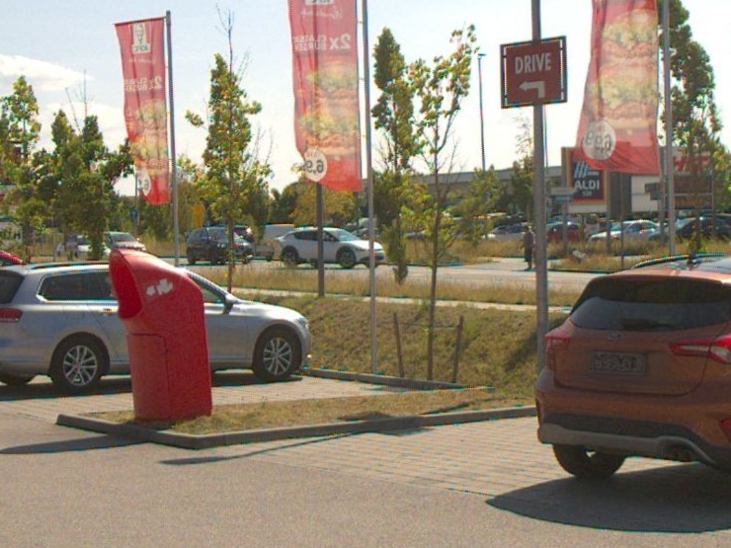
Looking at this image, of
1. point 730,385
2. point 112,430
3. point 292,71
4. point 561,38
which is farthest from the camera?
point 292,71

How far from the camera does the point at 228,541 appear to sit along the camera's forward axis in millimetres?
8813

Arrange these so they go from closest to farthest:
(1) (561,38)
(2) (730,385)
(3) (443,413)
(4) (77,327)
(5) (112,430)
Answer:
(2) (730,385)
(5) (112,430)
(3) (443,413)
(1) (561,38)
(4) (77,327)

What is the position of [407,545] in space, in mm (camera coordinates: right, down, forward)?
(220, 1393, 8664)

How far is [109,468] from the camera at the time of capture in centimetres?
1198

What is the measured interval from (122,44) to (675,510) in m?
27.7

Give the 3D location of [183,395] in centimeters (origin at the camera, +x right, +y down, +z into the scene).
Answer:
(-161, 102, 1400)

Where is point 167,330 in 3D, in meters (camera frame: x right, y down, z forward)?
(-1.74, 0.47, 13.94)

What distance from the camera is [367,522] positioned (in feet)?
31.0

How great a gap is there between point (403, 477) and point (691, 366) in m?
2.38

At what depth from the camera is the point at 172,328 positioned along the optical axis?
13948 millimetres

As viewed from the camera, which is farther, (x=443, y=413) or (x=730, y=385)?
(x=443, y=413)

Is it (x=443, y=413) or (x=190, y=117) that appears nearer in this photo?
(x=443, y=413)

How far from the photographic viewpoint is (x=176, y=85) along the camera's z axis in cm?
3515

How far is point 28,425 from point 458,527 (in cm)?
678

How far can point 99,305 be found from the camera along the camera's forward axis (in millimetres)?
18297

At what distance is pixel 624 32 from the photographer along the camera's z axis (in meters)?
23.3

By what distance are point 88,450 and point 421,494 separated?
3.57 meters

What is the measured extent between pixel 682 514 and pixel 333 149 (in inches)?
781

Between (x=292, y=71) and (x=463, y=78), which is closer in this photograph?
(x=463, y=78)

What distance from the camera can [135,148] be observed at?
35799mm

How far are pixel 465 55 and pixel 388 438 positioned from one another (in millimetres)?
12303

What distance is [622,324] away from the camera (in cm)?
1059
